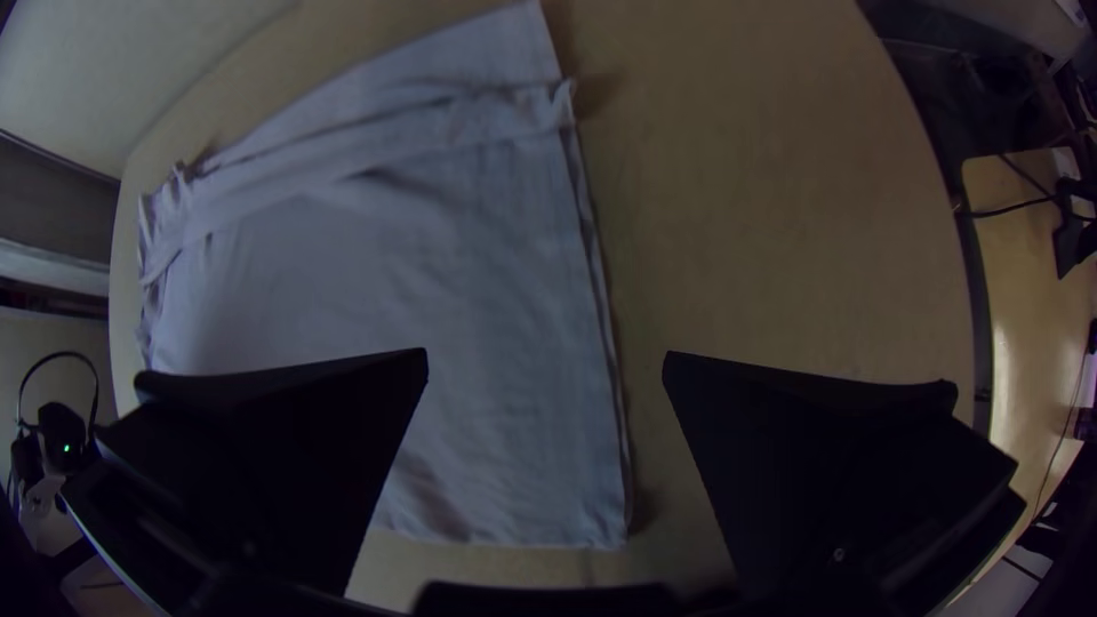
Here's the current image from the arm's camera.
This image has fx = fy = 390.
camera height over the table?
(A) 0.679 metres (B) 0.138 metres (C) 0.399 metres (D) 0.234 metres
(D) 0.234 metres
